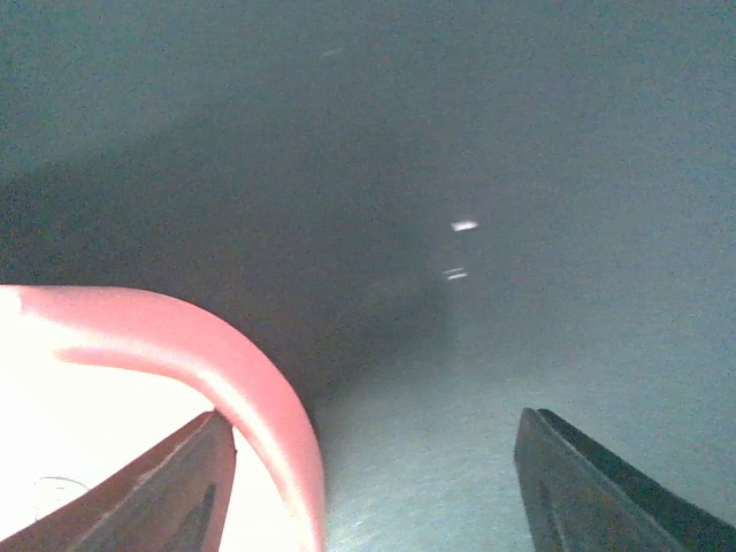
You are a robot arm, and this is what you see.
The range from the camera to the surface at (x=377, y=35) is 12.1 cm.
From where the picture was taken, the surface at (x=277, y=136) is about 12.1 cm away.
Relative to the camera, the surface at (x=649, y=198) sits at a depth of 12.5 cm.
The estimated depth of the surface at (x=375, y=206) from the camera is 12.3 cm.
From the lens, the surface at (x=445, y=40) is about 12.1 cm away.
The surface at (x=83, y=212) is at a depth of 12.1 cm.
